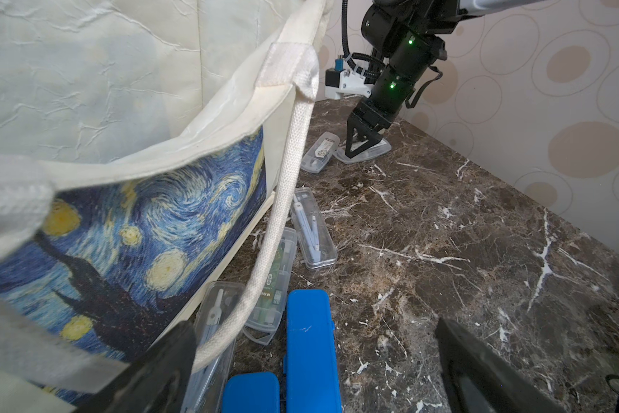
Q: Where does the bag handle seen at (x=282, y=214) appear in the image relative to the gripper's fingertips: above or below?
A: above
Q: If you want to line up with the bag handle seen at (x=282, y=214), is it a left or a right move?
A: left
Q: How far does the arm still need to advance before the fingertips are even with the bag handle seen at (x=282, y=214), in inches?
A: 4.3
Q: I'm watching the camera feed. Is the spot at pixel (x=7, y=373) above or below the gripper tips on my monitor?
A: below
